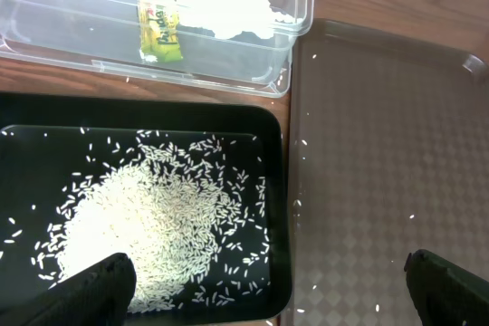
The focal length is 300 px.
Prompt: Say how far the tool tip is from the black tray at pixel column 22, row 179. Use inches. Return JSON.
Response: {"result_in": 10.7}

